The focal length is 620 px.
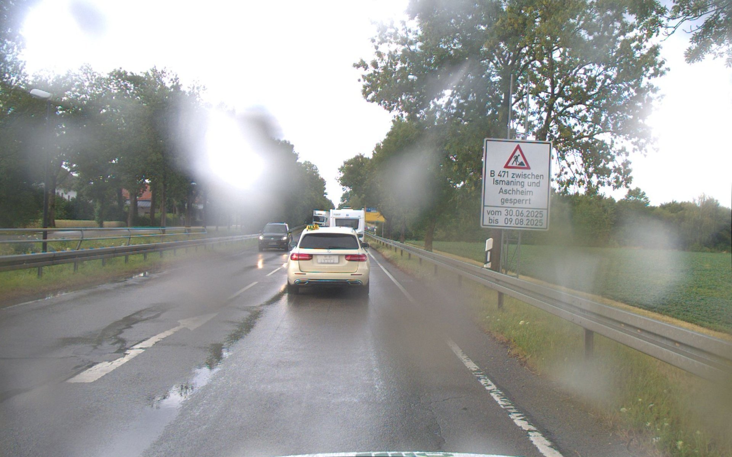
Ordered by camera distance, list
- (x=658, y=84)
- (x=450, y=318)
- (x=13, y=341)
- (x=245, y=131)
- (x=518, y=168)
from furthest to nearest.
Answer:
(x=245, y=131)
(x=658, y=84)
(x=518, y=168)
(x=450, y=318)
(x=13, y=341)

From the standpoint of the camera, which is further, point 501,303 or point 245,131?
point 245,131

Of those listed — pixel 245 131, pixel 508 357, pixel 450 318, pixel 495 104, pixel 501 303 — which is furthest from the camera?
pixel 245 131

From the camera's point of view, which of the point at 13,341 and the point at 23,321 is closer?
the point at 13,341

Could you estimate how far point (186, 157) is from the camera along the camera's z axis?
160 ft

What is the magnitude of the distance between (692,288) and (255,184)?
143 ft

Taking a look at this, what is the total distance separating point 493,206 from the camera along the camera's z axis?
58.9 ft

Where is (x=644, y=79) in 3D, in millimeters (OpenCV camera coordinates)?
(9312, -4747, 21042)

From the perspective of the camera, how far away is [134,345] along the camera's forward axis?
25.1ft

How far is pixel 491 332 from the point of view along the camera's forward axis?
29.2 ft

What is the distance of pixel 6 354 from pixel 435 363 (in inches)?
195

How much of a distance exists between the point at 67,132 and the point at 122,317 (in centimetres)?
4831

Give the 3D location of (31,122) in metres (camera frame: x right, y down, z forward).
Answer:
(-24.91, -7.15, 44.99)

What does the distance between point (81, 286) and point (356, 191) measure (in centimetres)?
6553

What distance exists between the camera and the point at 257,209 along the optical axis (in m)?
72.1

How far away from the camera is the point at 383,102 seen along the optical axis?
26.0m

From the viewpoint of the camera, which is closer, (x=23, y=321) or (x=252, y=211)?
(x=23, y=321)

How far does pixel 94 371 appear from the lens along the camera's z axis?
20.7 ft

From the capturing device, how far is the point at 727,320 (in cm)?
2018

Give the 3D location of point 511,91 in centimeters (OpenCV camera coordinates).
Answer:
(546, -498, 2414)

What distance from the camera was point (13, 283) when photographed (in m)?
13.8

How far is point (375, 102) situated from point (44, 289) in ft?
53.0

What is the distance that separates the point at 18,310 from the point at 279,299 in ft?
15.4
